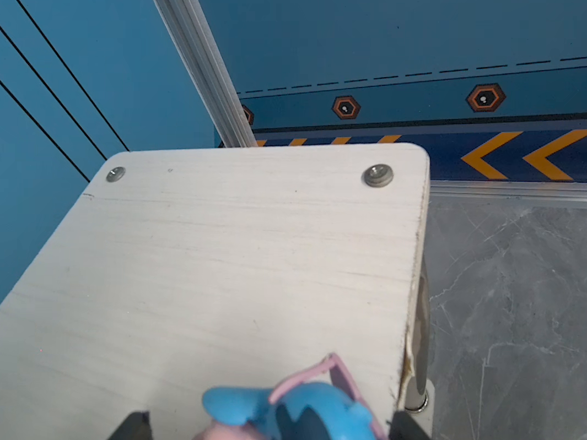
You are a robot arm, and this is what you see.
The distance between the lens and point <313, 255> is 146 millimeters.
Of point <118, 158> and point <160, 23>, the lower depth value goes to point <118, 158>.
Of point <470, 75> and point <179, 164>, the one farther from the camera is point <470, 75>.
